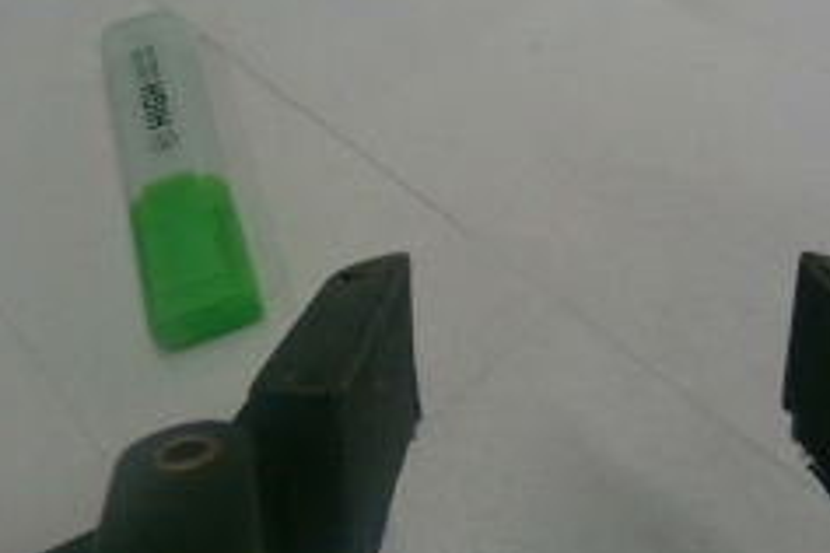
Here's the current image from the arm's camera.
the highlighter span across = 1 in
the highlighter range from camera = 7 in
